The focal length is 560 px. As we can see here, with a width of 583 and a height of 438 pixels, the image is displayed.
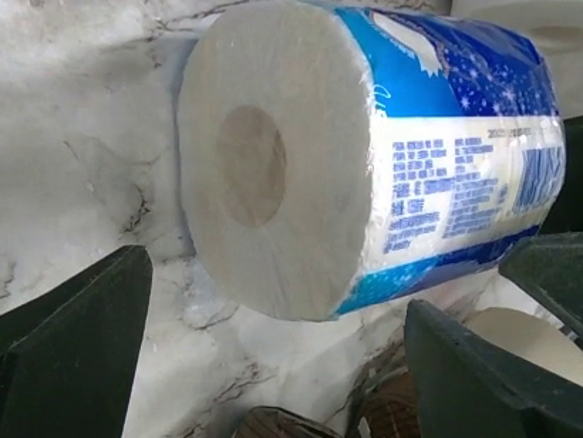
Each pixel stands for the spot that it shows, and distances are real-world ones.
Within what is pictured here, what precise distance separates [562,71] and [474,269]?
0.174 metres

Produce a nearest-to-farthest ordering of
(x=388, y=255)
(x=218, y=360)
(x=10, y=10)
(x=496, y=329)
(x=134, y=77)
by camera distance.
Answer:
(x=388, y=255) < (x=10, y=10) < (x=134, y=77) < (x=218, y=360) < (x=496, y=329)

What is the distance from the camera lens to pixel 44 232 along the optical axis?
19.5 centimetres

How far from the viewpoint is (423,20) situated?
0.180m

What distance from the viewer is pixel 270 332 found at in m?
0.269

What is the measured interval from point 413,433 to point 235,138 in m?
0.176

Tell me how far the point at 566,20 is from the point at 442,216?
0.164 metres

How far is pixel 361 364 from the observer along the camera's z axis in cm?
31.8

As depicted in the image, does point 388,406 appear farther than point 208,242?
Yes

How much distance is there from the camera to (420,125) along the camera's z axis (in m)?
0.155

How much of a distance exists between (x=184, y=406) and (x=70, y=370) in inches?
6.25

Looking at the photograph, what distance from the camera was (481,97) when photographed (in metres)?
0.173

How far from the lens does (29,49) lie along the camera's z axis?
0.601ft

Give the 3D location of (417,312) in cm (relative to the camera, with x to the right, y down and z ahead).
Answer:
(3.2, 2.4, 14.0)

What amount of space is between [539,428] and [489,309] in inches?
11.11

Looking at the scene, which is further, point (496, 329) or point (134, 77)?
point (496, 329)

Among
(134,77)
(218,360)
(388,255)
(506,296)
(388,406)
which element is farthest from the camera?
(506,296)

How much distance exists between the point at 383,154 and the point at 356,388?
0.677ft

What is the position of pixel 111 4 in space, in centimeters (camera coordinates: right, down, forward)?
(-6.3, -7.5, 19.9)

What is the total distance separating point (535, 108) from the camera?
0.623ft

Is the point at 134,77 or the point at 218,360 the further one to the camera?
the point at 218,360

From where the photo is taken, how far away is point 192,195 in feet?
0.723

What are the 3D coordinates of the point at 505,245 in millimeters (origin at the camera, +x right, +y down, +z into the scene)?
(76, 9, 196)
